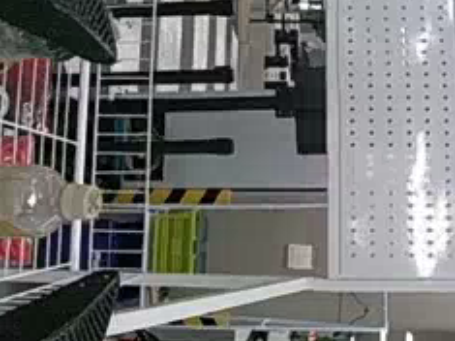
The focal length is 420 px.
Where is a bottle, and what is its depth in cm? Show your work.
Location: (2, 200)
Edges: (17, 165), (17, 237)
Size in pixels = 237 - 165 = 72 px
True size ~ 6.0 cm
Distance = focal length * true size / size in pixels = 420 * 6.0 / 72 = 35.0 cm
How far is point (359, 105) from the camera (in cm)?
56.1
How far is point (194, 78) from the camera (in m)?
1.822
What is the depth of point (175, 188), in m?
2.255
